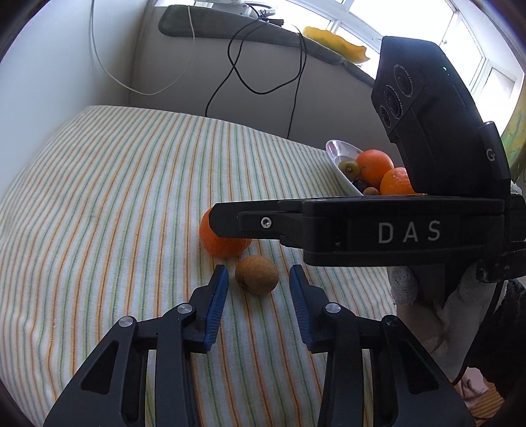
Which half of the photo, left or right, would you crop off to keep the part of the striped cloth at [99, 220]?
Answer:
right
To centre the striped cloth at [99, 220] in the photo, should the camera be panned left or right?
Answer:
left
